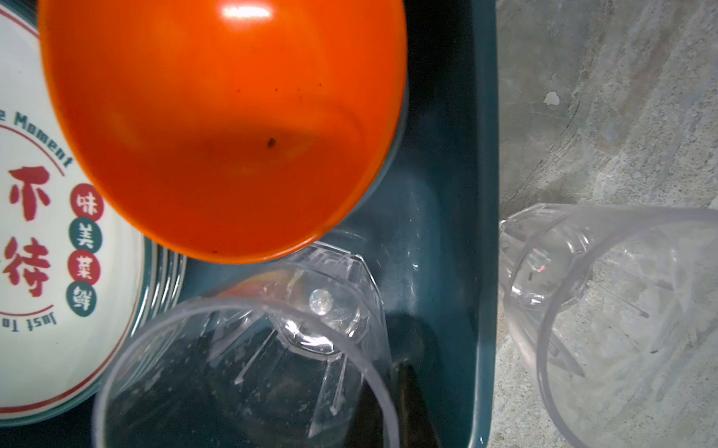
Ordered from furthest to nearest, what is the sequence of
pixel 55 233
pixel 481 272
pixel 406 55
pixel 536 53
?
pixel 55 233, pixel 536 53, pixel 481 272, pixel 406 55

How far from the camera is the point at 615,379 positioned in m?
0.171

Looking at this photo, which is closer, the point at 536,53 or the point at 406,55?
the point at 406,55

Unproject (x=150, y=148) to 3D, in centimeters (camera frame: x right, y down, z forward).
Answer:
(-7.4, -2.6, 11.1)

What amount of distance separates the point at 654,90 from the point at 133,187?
0.819 ft

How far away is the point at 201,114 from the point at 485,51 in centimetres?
10.7

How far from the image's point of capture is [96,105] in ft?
0.338

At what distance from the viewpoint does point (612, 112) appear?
14.6 cm

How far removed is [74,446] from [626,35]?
369 mm

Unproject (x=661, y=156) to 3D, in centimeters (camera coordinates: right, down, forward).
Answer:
(17.4, -3.7, 14.6)

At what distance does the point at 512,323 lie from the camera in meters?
0.173

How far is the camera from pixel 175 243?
9.9cm

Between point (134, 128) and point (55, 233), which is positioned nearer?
point (134, 128)

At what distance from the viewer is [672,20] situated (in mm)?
134

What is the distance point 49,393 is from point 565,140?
30.2 centimetres

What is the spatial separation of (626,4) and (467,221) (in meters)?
0.153

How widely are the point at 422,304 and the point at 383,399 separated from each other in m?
0.104

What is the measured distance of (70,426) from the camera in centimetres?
19.0

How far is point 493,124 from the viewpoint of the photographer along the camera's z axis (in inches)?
3.55

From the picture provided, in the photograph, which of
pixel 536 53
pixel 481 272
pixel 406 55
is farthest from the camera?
pixel 536 53

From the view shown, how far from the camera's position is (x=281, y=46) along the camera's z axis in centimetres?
10.7

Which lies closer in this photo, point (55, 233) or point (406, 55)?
point (406, 55)

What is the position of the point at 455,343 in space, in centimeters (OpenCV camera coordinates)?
(4.6, 5.2, 13.1)
